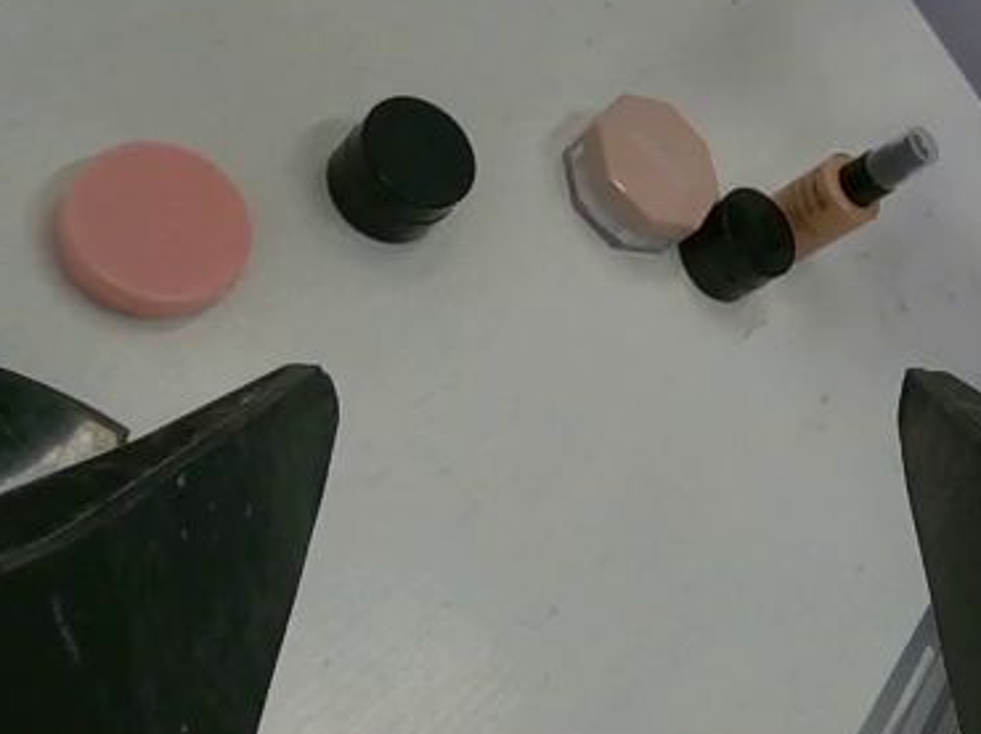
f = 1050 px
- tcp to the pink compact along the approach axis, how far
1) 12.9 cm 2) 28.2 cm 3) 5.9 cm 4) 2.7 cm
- 1)
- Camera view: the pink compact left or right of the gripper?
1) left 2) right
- 1)
